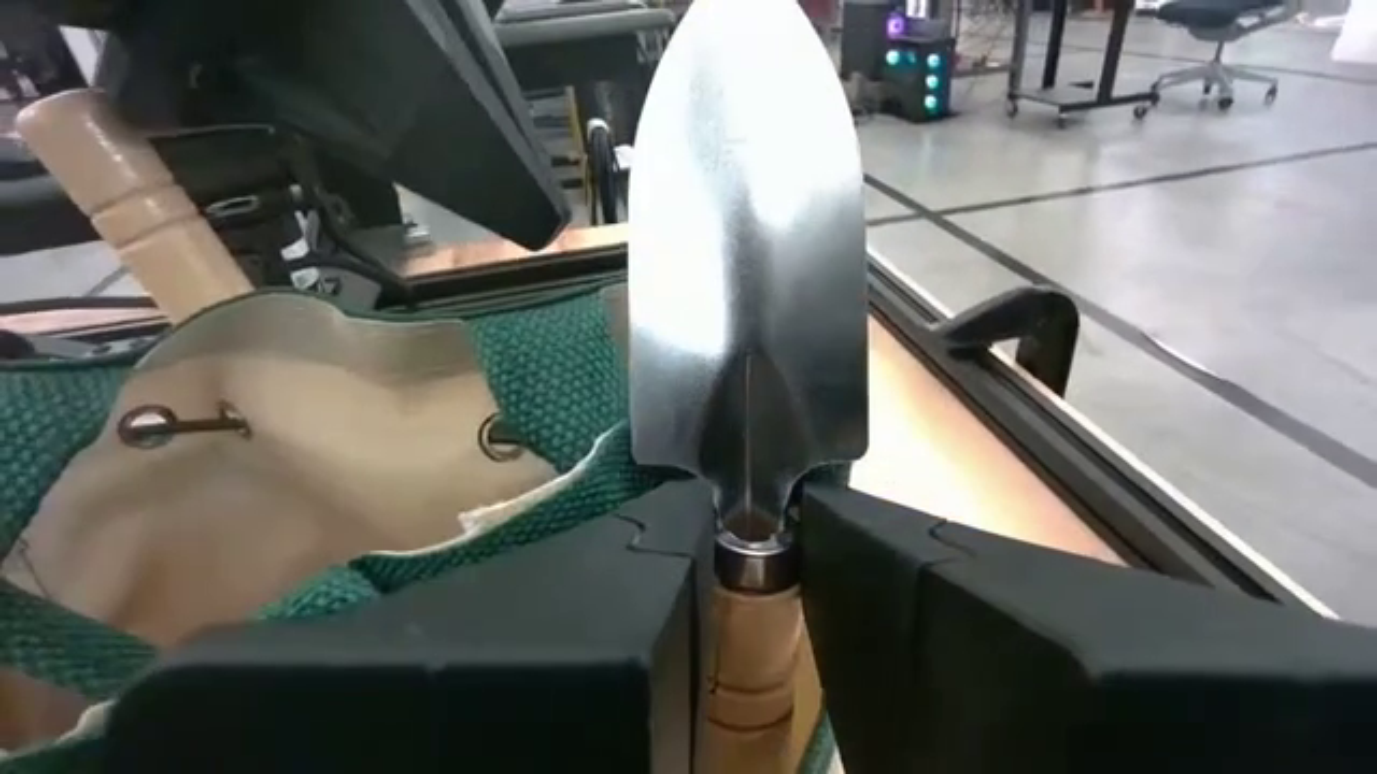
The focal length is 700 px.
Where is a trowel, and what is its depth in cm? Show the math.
Position in the image: (747, 211)
Opposite edges: (631, 385), (866, 385)
Apparent span = 866 - 631 = 235 px
True span ≈ 3.4 cm
Depth = focal length · true span / apparent span = 700 · 3.4 / 235 = 10.1 cm
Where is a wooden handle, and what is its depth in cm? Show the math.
Position in the image: (108, 168)
Opposite edges: (97, 231), (169, 173)
Apparent span = √((169 - 97)² + (231 - 173)²) = 92 px
True span ≈ 1.8 cm
Depth = focal length · true span / apparent span = 700 · 1.8 / 92 = 13.7 cm
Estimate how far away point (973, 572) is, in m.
0.06
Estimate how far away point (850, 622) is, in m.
0.07
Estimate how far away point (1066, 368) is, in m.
0.37
